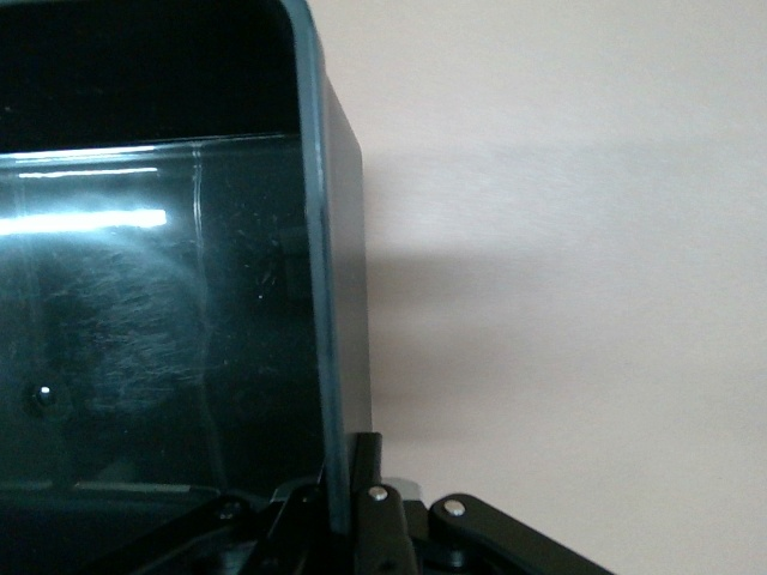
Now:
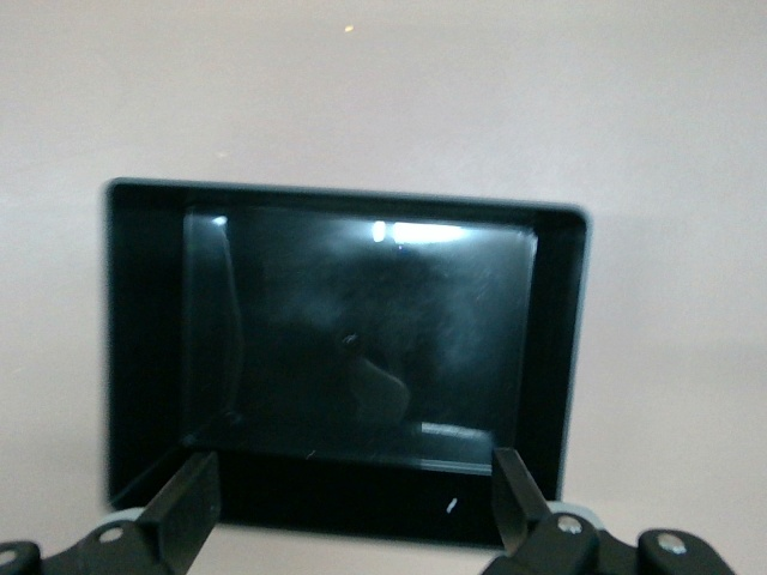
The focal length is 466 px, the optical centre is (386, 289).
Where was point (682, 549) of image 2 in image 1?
on the gripper
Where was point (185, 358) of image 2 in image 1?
out of view
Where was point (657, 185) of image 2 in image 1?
[650, 96]
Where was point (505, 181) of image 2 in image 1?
[409, 105]
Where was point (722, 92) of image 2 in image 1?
out of view
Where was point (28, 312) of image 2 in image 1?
out of view
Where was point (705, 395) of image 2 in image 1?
[743, 428]
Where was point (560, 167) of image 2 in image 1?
[494, 77]
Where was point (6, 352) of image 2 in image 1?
out of view
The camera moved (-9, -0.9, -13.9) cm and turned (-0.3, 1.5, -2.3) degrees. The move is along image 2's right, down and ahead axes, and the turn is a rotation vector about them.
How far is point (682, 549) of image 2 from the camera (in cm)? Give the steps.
In image 1: it moves with the camera, so can't triangulate
Depth by eye ≈ 9.2 cm
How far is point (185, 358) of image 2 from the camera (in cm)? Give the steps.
In image 1: out of view, so can't triangulate
Depth by eye ≈ 42.1 cm
